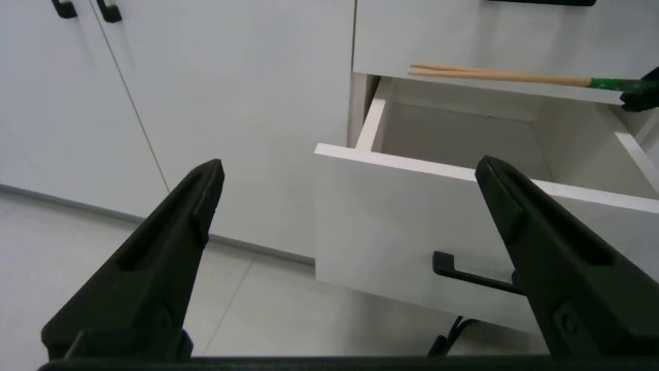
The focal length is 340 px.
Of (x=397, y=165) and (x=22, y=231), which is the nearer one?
(x=397, y=165)

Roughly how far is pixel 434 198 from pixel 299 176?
0.312m

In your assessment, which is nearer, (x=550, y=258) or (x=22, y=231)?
(x=550, y=258)

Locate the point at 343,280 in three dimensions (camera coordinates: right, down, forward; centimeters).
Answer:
(2.1, 11.8, 43.4)

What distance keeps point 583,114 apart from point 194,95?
1.967ft

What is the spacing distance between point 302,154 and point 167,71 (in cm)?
24.5

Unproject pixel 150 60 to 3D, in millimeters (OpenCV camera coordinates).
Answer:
(-273, -200, 519)

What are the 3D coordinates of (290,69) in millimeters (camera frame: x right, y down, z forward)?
(-51, -167, 468)

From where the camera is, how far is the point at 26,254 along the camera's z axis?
0.845 m

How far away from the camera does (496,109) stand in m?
0.671

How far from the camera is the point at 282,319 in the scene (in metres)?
0.724

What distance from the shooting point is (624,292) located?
0.072 metres

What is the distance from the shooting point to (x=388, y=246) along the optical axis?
373 mm

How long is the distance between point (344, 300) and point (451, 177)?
0.525 metres

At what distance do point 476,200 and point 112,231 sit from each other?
91.9cm

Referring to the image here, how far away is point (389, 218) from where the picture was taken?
344mm

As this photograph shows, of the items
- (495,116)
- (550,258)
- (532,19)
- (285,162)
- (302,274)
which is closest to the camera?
(550,258)

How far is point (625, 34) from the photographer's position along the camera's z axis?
0.350m

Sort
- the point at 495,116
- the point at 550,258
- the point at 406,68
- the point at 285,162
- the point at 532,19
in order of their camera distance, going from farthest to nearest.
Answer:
the point at 495,116
the point at 285,162
the point at 406,68
the point at 532,19
the point at 550,258

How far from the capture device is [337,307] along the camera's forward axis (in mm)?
738

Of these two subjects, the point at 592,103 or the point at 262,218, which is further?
the point at 262,218

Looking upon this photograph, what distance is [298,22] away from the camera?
42.6 centimetres

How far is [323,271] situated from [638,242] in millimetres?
313
